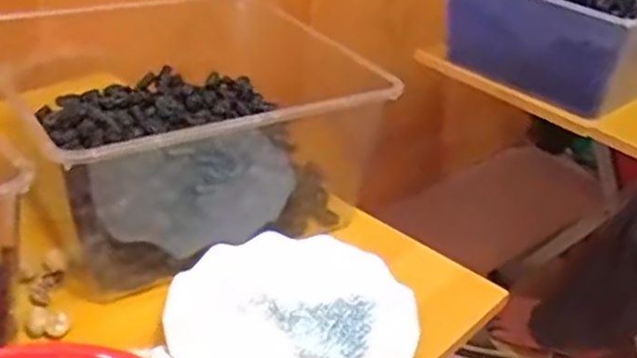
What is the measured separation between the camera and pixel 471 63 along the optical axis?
111.6cm

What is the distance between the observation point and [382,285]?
22.65 inches

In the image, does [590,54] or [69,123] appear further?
[590,54]

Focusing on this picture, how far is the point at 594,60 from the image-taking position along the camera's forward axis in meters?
0.914

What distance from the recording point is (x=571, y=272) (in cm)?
131.3

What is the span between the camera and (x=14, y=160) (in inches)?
18.20

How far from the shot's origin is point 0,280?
1.607 feet

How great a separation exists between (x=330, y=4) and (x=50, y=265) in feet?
3.456

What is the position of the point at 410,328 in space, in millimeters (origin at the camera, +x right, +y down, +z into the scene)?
(69, 112, 534)

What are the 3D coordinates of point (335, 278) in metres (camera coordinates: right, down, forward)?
(0.014, 0.082, 0.589)

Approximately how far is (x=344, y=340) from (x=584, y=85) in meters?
0.615

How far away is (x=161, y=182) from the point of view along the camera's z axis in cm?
65.4

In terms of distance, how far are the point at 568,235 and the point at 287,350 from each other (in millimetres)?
908

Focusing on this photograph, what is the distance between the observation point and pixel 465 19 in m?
1.048

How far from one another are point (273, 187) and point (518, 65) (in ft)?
1.754

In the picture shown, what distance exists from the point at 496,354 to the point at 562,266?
21.9cm

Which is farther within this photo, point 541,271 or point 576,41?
point 541,271

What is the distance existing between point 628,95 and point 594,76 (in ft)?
0.910

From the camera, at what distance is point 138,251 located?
0.588 meters

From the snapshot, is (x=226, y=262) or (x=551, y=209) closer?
(x=226, y=262)

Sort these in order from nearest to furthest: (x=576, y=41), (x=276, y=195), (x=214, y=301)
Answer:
(x=214, y=301)
(x=276, y=195)
(x=576, y=41)

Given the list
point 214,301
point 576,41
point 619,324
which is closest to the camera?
point 214,301

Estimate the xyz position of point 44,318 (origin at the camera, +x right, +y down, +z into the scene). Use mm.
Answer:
(-201, 103, 533)
